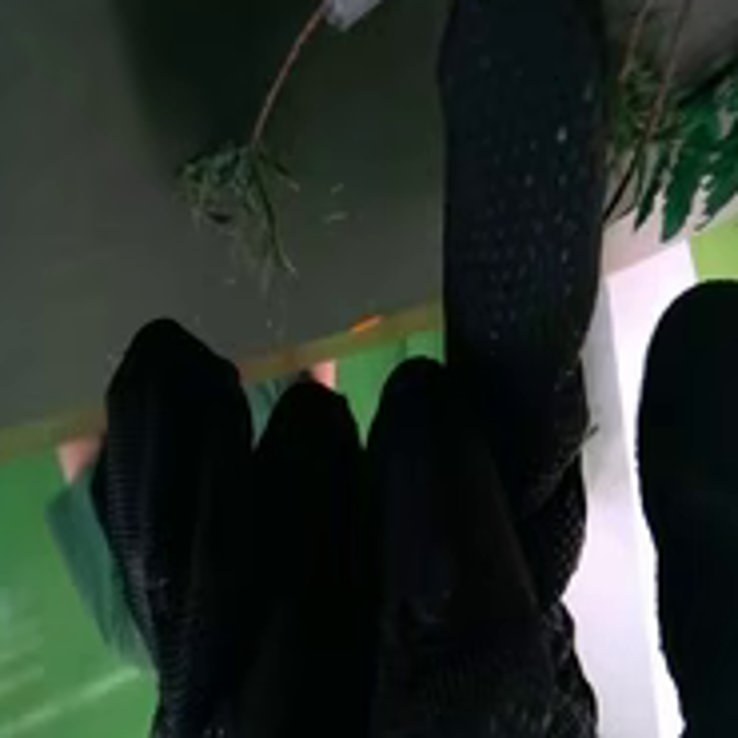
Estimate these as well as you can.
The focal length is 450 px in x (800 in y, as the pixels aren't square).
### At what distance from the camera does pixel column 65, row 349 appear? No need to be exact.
19 centimetres

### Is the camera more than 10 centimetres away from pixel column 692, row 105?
yes

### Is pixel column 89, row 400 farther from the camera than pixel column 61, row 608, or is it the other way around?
pixel column 61, row 608

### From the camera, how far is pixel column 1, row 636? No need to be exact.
108 centimetres

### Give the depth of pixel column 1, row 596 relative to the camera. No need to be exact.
108 centimetres

